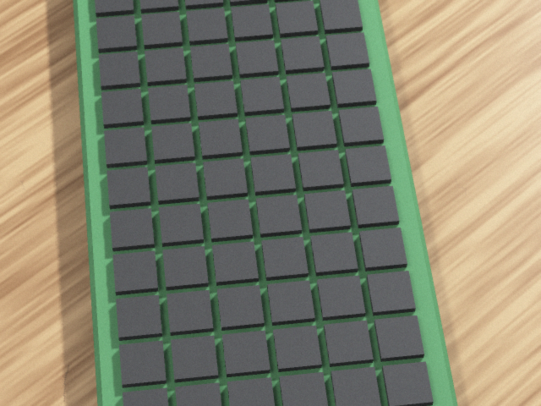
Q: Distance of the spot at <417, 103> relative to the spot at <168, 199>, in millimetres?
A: approx. 118 mm
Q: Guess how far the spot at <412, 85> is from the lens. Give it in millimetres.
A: approx. 619 mm
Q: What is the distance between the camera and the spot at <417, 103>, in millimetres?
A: approx. 615 mm
